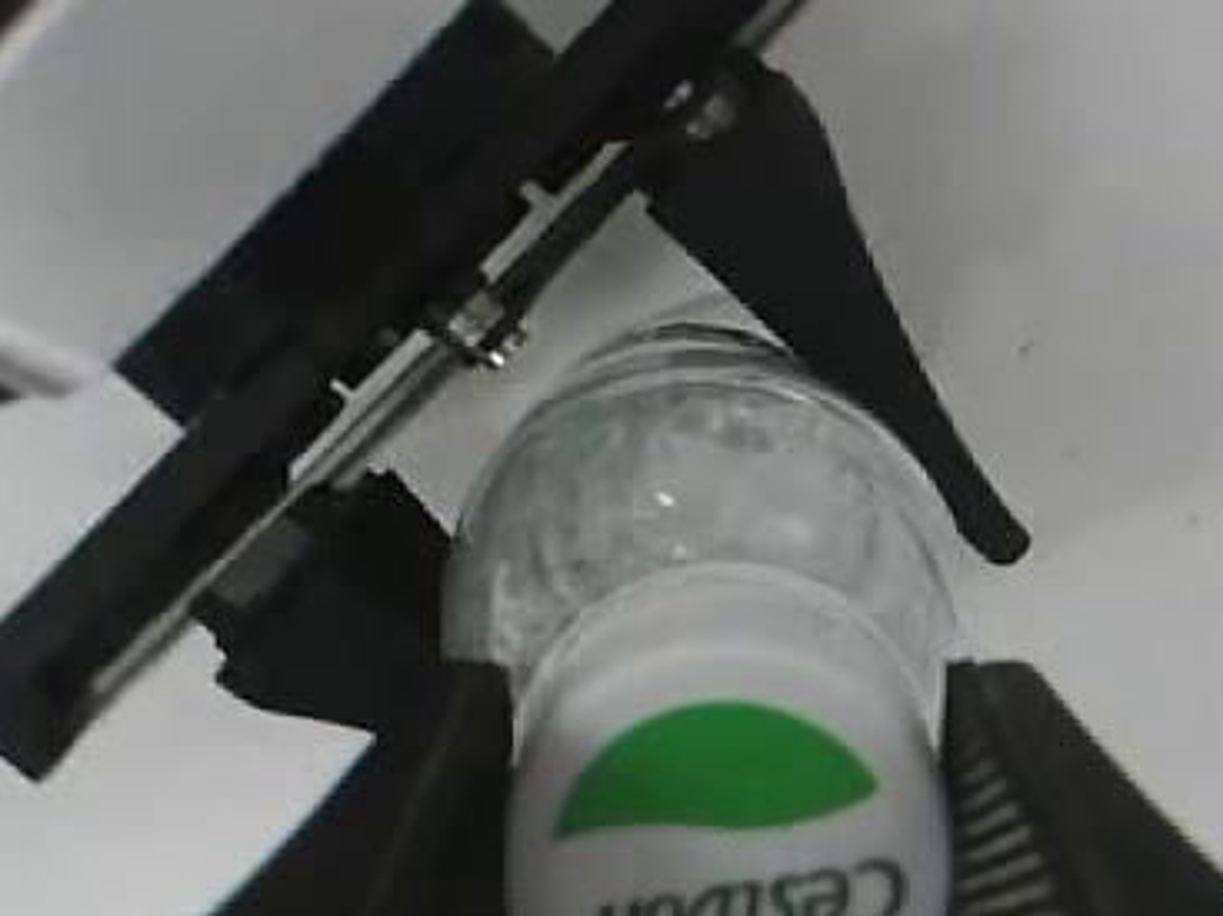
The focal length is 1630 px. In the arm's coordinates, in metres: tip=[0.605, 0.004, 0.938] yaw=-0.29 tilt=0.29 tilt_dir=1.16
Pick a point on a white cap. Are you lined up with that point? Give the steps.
White cap: pixel (724, 857)
Going straight down, the gripper lands at: (732, 787)
Offset right in the image ≈ -0.002 m
Offset up in the image ≈ 0.002 m
Image right, in the arm's axes = (cos(yaw), sin(yaw)) = (cos(-0.29), sin(-0.29)) = (0.958, -0.286)
Image up, in the arm's axes = (-sin(yaw), cos(yaw)) = (0.286, 0.958)
Move = offset right × image right + offset up × image up = -0.002 × (0.958, -0.286) + 0.002 × (0.286, 0.958) = (-0.001, 0.002) m
Target = tip + move = (0.605, 0.004) + (-0.001, 0.002) = (0.604, 0.006) m
Distance to move = √((-0.001)² + 0.002²) = 0.002 m
Lined up (within 0.02 m)? 0.002 < 0.02, so yes
